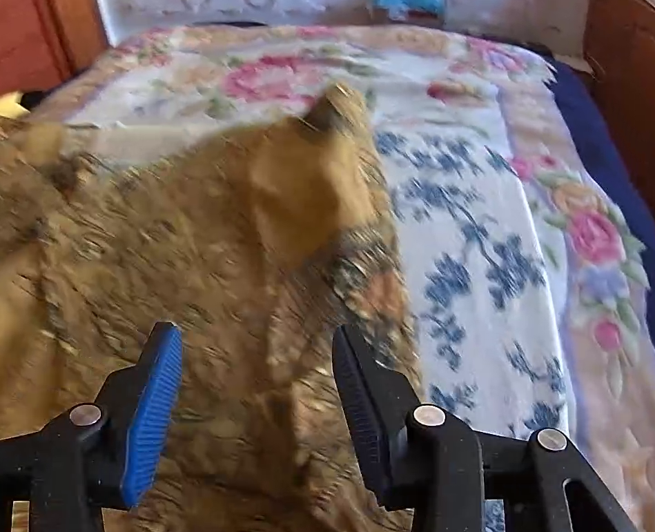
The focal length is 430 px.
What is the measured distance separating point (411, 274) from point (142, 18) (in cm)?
223.3

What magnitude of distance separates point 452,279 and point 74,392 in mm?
200

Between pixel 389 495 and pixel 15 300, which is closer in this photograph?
pixel 389 495

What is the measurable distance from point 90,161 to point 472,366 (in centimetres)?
30.8

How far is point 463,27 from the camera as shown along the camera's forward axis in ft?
5.286

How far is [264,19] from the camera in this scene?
174.9cm

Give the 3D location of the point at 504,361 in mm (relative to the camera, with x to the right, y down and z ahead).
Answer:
(81, 44, 180)

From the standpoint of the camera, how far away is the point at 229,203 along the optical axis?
268 millimetres

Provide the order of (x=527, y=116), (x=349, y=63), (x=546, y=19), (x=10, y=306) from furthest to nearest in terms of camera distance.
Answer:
(x=546, y=19) > (x=349, y=63) > (x=527, y=116) > (x=10, y=306)

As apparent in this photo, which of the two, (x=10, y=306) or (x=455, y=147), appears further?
(x=455, y=147)

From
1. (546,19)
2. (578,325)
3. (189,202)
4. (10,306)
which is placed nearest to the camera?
(10,306)

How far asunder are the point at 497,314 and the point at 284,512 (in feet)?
0.429

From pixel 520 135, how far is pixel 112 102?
0.937 metres

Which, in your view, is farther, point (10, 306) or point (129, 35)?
point (129, 35)

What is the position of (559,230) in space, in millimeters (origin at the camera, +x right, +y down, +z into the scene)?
(383, -48, 627)

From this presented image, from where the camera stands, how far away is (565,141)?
797mm

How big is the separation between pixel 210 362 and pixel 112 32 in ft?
7.723

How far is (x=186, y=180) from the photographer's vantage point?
0.283 meters

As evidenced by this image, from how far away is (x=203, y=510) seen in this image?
0.156 metres

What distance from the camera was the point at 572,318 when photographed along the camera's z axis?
525 mm

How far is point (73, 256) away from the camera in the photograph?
235mm

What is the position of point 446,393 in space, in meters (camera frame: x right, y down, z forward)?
(0.052, 0.054, 0.173)

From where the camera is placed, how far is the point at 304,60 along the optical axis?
102.3cm
